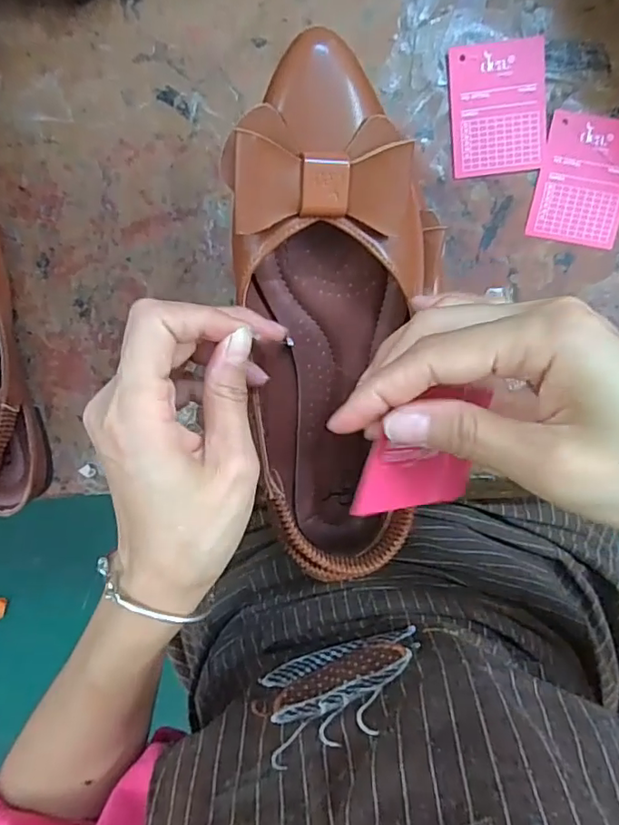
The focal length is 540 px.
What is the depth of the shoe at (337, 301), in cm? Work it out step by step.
Edges: (310, 27), (369, 576)
Real size across the view ≈ 26.5 cm
Size in the image = √((369 − 310)² + (576 − 27)²) = 552 px
Depth = focal length × real size / size in the image = 540 × 26.5 / 552 = 25.9 cm
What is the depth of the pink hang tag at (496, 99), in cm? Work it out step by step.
Edges: (496, 42), (496, 175)
Real size across the view ≈ 8.0 cm
Size in the image = 175 − 42 = 133 px
Depth = focal length × real size / size in the image = 540 × 8.0 / 133 = 32.5 cm
